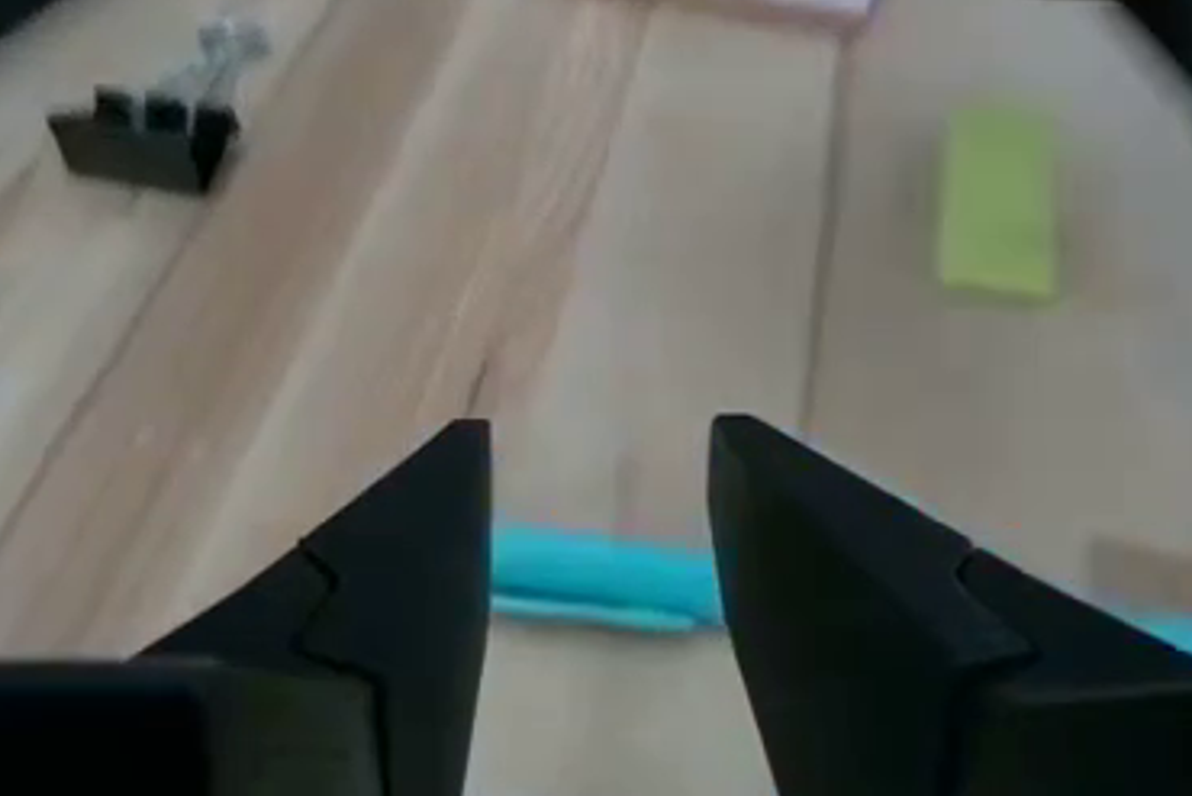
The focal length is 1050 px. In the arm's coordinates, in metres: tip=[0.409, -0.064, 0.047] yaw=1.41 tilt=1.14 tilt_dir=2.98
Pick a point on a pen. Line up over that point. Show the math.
Pen: pixel (600, 575)
Spot straight below the gripper: (589, 684)
Offset right in the image ≈ 0.002 m
Offset up in the image ≈ 0.012 m
Image right, in the arm's axes = (cos(yaw), sin(yaw)) = (cos(1.41), sin(1.41)) = (0.160, 0.987)
Image up, in the arm's axes = (-sin(yaw), cos(yaw)) = (-0.987, 0.160)
Move = offset right × image right + offset up × image up = 0.002 × (0.160, 0.987) + 0.012 × (-0.987, 0.160) = (-0.012, 0.004) m
New position = tip + move = (0.409, -0.064) + (-0.012, 0.004) = (0.397, -0.060) m
Length of the move = √((-0.012)² + 0.004²) = 0.013 m
Lined up before moving (within 0.02 m)? 0.013 < 0.02, so yes
